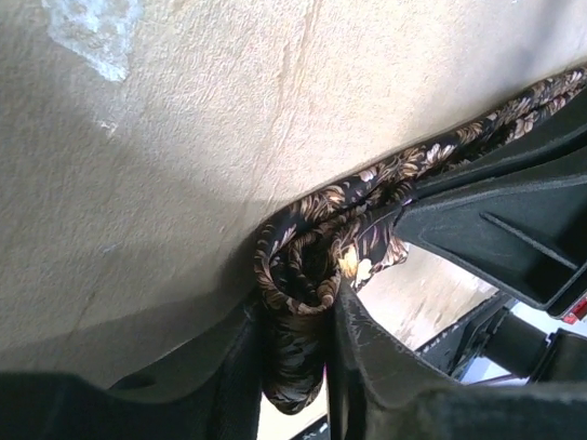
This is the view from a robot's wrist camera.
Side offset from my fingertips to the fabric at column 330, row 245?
right 0.3 inches
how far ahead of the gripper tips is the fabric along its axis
approx. 0.4 inches
